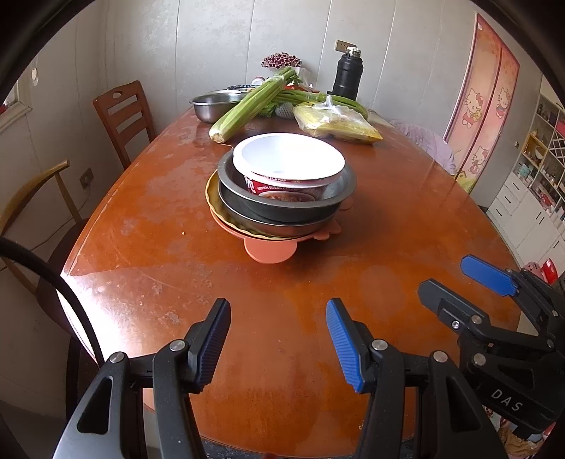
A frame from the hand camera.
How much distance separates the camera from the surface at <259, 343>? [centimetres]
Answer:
16.1 cm
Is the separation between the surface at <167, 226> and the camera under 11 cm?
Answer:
no
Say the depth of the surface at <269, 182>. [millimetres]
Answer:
166 mm
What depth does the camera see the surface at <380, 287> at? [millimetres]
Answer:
207 mm
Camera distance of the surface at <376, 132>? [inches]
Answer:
18.1 in
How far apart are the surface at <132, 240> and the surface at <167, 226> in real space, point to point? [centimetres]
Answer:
4.8 cm
